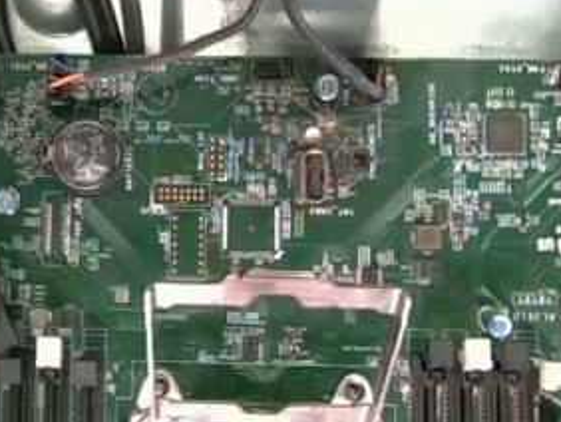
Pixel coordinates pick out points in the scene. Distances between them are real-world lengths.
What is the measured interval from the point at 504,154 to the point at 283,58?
2.74 inches

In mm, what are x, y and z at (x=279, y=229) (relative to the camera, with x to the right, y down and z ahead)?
(-1, 5, 234)

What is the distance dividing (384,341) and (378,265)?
2.1cm

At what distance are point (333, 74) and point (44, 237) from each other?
9.7 centimetres

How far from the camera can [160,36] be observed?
24.4 cm

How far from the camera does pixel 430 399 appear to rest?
0.777 feet

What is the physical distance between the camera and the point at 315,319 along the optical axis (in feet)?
0.78

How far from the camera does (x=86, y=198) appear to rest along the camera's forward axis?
8.98 inches

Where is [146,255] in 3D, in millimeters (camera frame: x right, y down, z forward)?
(-39, 13, 231)

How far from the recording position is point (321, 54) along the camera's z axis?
23.1 centimetres

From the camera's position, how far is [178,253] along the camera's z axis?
0.23 metres

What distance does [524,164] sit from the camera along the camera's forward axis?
24.2cm

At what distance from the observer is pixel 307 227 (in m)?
0.23

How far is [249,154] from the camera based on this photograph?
233mm

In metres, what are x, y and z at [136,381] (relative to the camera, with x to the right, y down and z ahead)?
(-0.042, 0.049, 0.232)

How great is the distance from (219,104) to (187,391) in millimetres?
83

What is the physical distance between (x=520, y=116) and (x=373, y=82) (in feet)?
0.14

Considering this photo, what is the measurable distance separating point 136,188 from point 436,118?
0.09 meters
